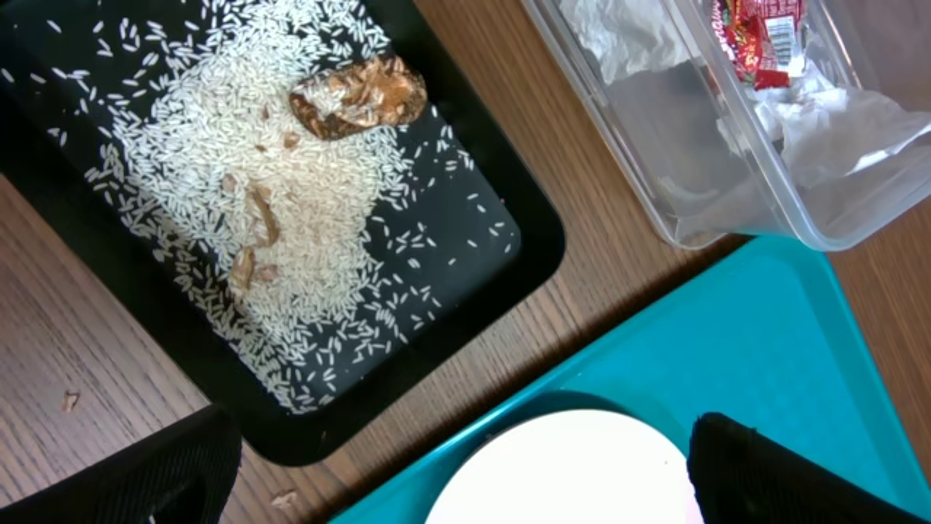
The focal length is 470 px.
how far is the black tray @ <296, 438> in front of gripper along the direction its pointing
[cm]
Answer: 10.6 centimetres
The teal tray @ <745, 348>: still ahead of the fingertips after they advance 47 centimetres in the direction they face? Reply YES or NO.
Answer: NO
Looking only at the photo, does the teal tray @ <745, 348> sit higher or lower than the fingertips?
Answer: higher
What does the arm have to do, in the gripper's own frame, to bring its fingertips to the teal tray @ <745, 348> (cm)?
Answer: 18.8 centimetres to the right; 11.9 centimetres down; 19.0 centimetres forward
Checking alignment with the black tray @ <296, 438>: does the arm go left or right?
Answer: left
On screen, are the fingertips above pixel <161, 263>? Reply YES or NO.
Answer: NO
